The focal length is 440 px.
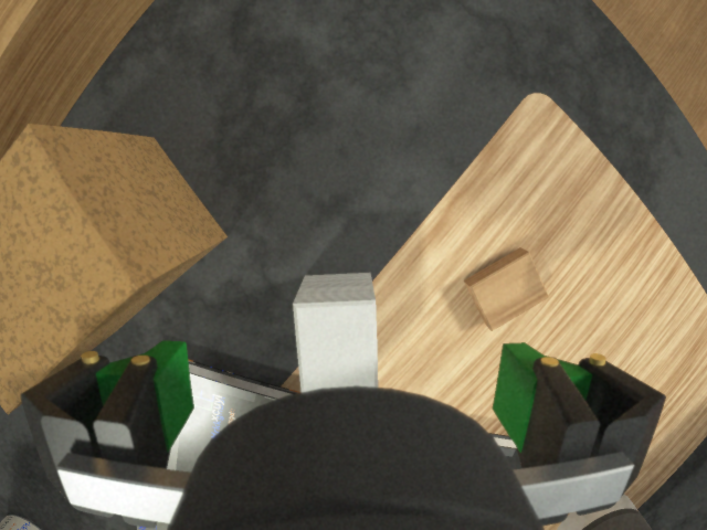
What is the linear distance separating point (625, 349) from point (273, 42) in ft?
0.663

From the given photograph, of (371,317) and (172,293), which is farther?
(172,293)

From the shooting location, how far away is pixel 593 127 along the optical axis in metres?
0.155

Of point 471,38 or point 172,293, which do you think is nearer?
point 471,38

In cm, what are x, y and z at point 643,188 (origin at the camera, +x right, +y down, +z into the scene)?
(12.7, -3.3, 16.0)

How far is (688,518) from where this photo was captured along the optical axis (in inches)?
8.13

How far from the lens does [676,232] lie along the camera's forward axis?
0.164 meters

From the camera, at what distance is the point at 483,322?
0.564ft

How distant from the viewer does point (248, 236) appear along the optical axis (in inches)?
6.46

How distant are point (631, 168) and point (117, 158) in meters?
0.195

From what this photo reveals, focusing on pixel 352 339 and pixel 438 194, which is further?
pixel 438 194

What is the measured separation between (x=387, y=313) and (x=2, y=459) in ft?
0.839

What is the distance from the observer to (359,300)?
13.1 cm

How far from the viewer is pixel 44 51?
11.1 centimetres

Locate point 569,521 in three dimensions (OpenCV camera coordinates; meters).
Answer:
(0.121, 0.142, 0.194)

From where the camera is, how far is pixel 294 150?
157 mm

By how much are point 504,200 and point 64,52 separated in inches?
6.89

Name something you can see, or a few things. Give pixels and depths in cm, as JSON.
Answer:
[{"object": "box", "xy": [64, 252], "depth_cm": 8.7}, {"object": "block", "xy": [336, 331], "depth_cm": 13.2}]
